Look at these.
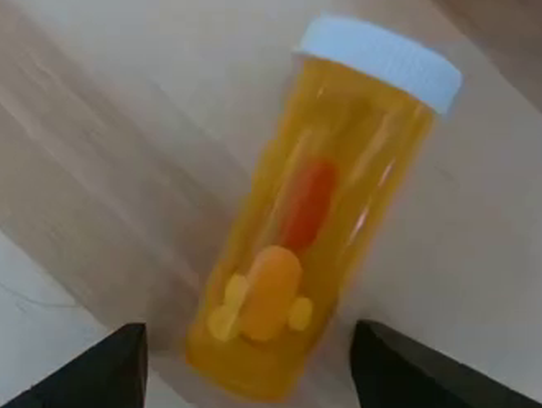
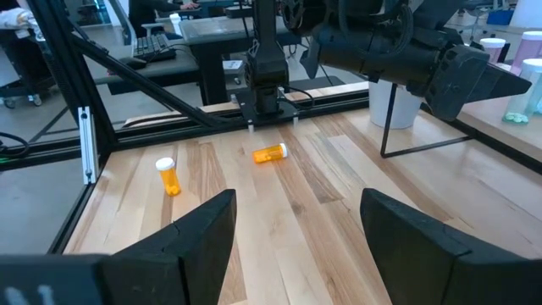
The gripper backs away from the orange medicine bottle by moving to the right.
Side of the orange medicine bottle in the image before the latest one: right.
